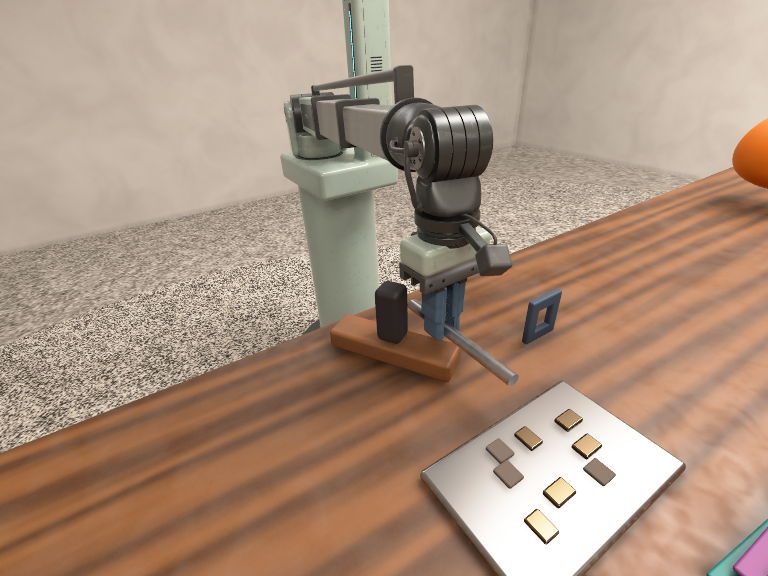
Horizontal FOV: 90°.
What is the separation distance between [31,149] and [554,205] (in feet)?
12.830

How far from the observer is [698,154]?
140.05 inches

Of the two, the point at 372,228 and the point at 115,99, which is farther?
the point at 115,99

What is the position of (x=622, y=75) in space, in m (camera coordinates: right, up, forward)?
(2.393, 2.132, 3.878)

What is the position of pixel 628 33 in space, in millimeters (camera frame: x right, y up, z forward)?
(2355, 2452, 3723)

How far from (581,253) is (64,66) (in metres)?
3.429

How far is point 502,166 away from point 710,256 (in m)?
3.869

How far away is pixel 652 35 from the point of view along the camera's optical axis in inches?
140.53

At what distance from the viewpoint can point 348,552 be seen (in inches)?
12.95

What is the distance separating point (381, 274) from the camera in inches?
92.69

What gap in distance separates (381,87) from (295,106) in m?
0.272

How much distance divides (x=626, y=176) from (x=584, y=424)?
4.224m

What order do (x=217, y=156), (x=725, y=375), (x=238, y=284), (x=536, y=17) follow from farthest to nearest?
(x=536, y=17), (x=217, y=156), (x=238, y=284), (x=725, y=375)

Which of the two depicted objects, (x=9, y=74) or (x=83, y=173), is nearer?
(x=9, y=74)

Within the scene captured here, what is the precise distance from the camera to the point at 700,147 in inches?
138.92

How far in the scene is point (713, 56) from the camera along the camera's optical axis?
3.261m

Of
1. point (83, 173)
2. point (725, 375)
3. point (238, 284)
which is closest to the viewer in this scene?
point (725, 375)

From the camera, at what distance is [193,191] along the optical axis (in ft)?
10.946

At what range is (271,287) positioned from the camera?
227.8 cm

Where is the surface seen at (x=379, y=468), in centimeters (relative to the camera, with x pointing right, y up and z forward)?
(-0.5, -18.4, 39.4)

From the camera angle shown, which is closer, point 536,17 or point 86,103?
point 86,103

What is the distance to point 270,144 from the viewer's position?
3.514m

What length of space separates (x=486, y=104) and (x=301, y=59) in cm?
235.6
